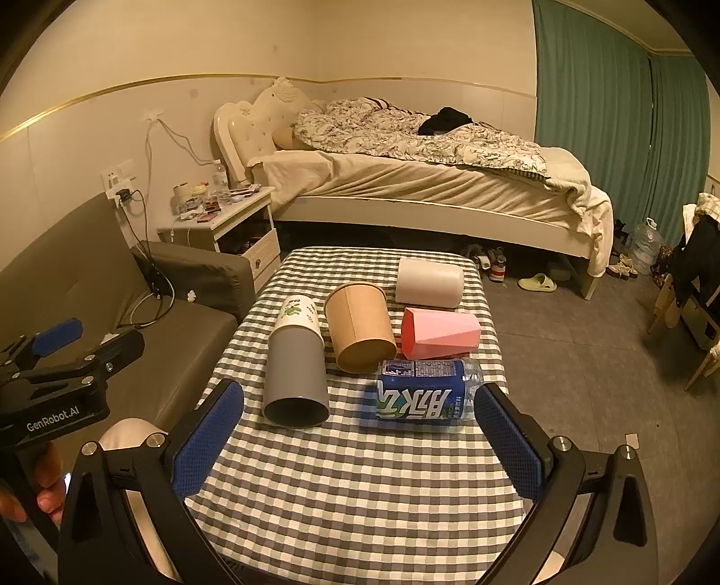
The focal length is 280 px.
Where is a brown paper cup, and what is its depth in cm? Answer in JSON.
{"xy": [360, 331], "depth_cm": 30.6}
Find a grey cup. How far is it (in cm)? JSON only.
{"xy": [295, 374], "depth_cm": 26.8}
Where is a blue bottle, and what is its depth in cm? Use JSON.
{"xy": [423, 396], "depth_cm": 25.4}
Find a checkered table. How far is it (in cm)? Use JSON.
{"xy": [360, 473], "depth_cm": 24.5}
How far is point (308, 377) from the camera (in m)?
0.271
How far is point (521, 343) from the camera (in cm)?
102.9
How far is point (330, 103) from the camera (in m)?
1.643
